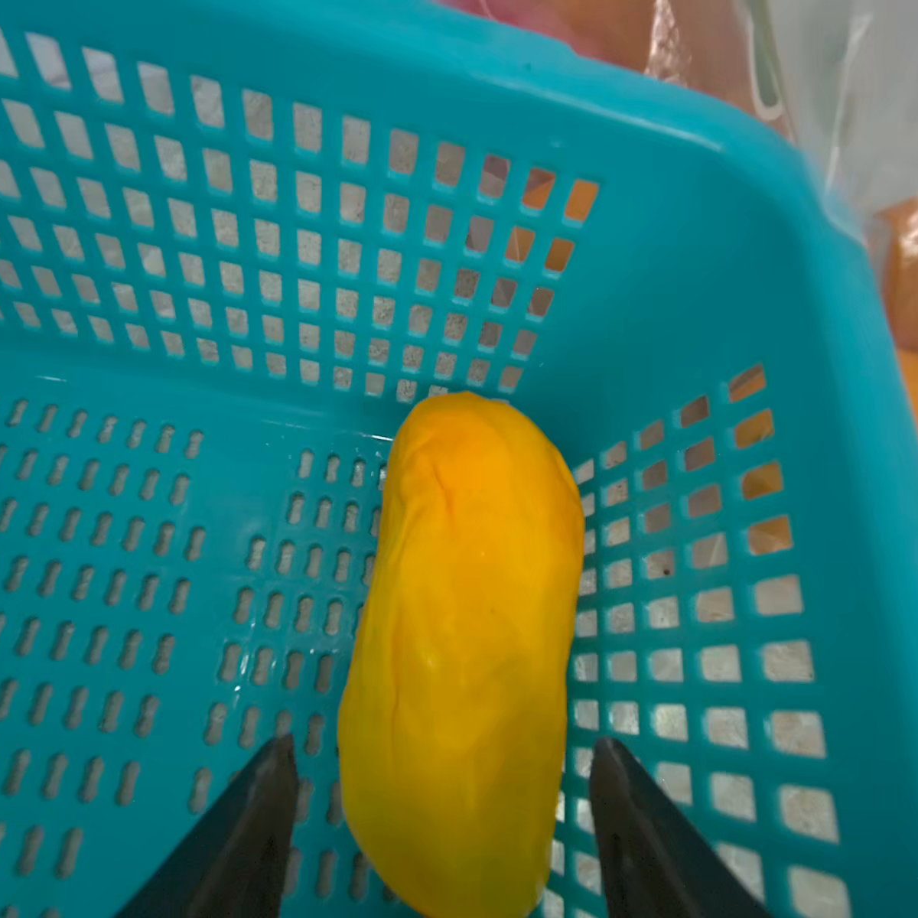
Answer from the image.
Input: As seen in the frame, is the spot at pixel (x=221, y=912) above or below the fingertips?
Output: below
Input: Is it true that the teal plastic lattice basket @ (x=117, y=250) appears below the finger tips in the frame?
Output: no
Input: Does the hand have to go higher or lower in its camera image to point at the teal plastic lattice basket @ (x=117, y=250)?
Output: up
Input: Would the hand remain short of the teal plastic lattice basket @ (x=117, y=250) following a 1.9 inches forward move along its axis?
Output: yes
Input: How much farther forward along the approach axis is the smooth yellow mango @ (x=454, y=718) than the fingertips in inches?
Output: 0.4 inches
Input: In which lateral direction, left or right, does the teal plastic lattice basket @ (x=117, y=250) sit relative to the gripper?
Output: left
